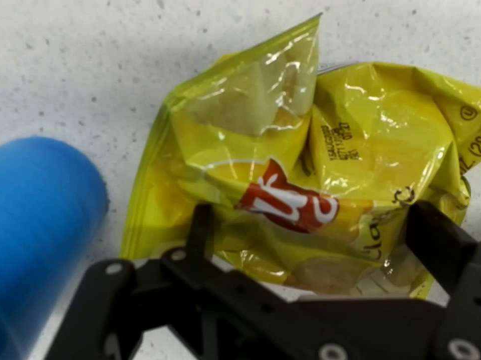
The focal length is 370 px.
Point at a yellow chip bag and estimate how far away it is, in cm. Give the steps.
Position in the image: (310, 150)
Edges: (277, 283), (362, 63)
Size in the image = √((362 - 277)² + (283 - 63)²) = 236 px
Physical size ≈ 9.2 cm
Depth = focal length × physical size / size in the image = 370 × 9.2 / 236 = 14.4 cm
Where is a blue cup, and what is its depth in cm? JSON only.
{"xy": [12, 203], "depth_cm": 12.3}
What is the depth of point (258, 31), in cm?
14.9
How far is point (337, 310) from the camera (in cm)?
9.0
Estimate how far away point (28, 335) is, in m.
0.111
